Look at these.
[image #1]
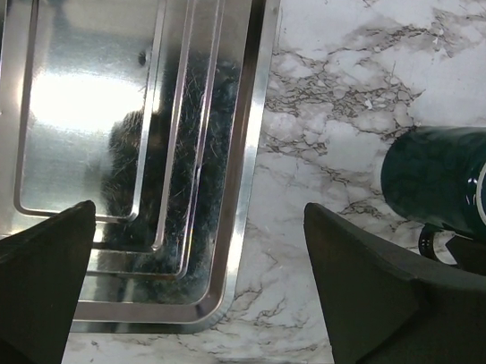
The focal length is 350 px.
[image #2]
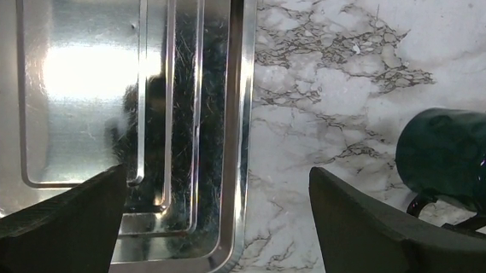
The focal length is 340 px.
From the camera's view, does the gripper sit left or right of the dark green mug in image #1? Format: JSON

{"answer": "left"}

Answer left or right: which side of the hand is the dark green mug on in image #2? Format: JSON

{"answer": "right"}

